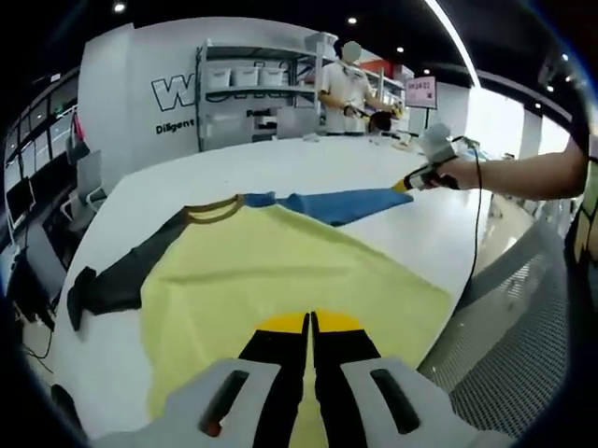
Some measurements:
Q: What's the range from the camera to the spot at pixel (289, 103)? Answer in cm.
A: 275.2 cm
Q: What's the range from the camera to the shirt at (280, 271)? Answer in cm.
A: 25.5 cm
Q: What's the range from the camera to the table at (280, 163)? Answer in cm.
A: 69.4 cm
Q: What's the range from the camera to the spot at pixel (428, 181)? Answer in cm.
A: 35.1 cm
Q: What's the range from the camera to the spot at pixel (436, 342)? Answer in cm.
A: 15.9 cm
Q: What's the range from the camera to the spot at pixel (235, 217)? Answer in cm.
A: 36.1 cm
